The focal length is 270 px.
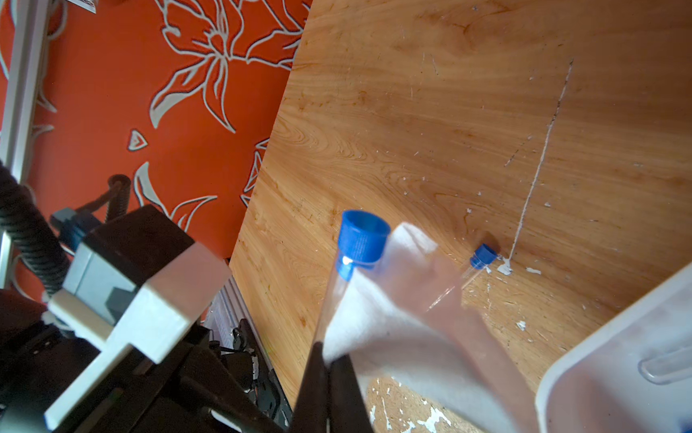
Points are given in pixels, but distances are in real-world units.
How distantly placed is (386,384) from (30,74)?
69.6cm

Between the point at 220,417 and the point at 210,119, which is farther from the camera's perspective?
the point at 210,119

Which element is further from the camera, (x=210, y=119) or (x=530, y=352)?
(x=210, y=119)

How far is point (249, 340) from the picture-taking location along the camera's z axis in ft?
1.82

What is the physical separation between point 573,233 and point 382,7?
1.300ft

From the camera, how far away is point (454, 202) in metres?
0.29

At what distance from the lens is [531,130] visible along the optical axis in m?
0.25

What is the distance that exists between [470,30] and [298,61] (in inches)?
16.29

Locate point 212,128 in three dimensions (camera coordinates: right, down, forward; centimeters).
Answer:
(-32.3, -19.8, 62.1)

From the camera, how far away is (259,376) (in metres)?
0.51

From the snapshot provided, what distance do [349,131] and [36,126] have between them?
22.19 inches

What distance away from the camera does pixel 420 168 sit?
330mm

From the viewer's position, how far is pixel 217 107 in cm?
61.1

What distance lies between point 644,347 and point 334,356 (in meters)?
0.22

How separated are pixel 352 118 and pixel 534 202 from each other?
11.04 inches

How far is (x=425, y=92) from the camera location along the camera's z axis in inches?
13.30

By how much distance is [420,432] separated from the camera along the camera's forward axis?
11.40 inches

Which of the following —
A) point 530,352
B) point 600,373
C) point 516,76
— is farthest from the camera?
point 516,76

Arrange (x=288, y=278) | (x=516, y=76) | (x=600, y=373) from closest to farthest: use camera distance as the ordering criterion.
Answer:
1. (x=600, y=373)
2. (x=516, y=76)
3. (x=288, y=278)

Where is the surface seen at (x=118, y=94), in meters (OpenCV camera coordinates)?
(-0.451, -0.225, 0.497)

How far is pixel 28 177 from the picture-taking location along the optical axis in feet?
1.52

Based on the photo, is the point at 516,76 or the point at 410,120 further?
the point at 410,120

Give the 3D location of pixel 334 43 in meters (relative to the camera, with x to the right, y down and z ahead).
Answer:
(-0.022, -0.309, 0.502)
